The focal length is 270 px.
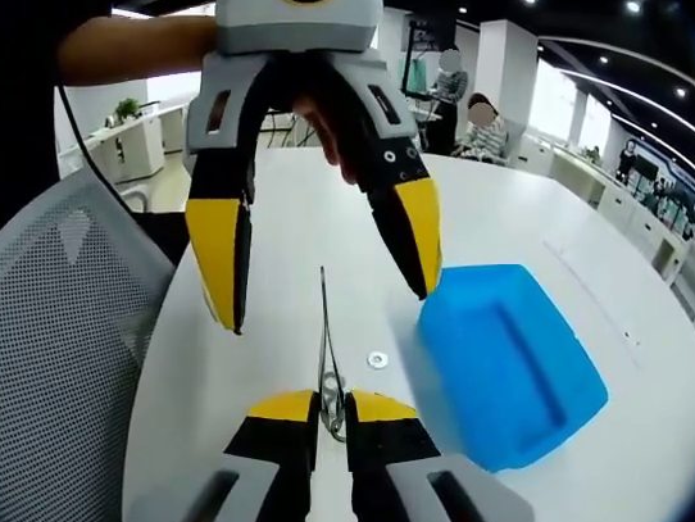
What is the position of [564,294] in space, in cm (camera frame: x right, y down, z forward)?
(30.9, 4.4, 29.1)

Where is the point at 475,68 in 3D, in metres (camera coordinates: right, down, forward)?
(2.091, -3.111, 3.200)

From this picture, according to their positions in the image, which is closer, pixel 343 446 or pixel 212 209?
pixel 212 209

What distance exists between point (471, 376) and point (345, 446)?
0.095m

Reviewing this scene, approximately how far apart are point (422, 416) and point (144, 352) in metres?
0.257

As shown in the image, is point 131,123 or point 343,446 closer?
point 343,446

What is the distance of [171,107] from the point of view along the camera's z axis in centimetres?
292.7

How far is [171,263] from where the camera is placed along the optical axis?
0.269 meters

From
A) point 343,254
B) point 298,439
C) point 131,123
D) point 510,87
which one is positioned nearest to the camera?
point 298,439

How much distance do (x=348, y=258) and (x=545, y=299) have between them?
217mm

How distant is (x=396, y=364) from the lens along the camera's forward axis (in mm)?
204

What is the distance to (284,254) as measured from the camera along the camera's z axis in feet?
0.996

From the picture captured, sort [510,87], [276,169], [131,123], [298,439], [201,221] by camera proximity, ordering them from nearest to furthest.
[298,439], [201,221], [276,169], [131,123], [510,87]

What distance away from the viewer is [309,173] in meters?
0.516

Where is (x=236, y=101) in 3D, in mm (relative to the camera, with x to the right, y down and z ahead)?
(-45, -67, 92)

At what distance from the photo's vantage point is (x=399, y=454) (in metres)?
0.060

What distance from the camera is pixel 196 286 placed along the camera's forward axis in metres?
0.249

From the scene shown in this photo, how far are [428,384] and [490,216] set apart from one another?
1.217 feet

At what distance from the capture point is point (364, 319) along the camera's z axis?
0.239 meters

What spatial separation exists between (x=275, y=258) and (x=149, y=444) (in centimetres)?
22.9

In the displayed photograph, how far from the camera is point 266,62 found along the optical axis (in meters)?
0.097

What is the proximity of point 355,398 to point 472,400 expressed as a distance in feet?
0.333

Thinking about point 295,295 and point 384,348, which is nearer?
point 384,348
